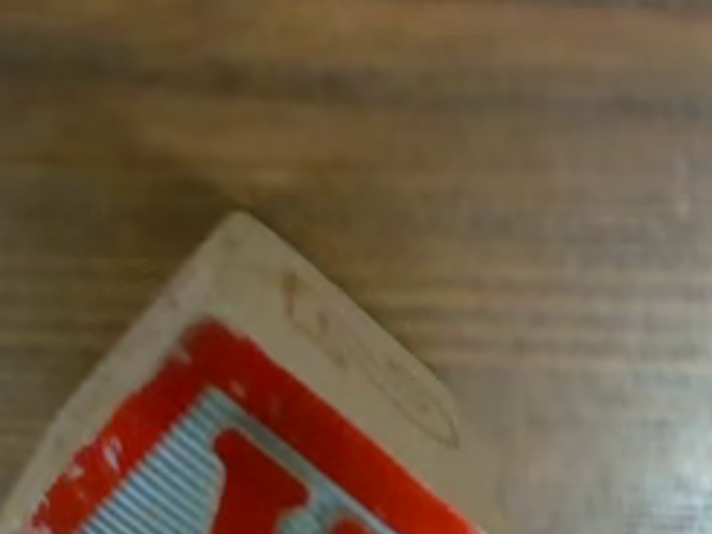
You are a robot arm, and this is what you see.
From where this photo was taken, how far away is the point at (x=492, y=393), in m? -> 0.099
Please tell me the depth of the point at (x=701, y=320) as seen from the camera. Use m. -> 0.098
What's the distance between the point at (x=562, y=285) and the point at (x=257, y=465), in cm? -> 4.3
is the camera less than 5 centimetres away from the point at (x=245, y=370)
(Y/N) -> N
